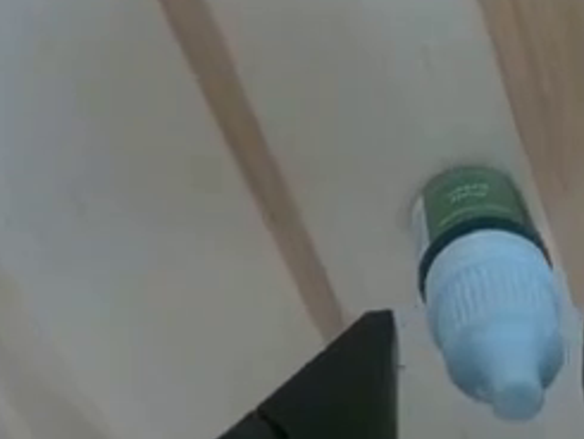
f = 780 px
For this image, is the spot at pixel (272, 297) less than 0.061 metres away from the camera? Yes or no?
No

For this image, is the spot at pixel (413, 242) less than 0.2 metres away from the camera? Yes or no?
Yes

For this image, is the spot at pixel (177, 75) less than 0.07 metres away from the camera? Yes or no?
No

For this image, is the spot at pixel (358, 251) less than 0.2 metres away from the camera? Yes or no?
Yes

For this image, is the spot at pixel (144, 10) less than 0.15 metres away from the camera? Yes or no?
Yes

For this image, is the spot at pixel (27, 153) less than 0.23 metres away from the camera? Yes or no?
Yes

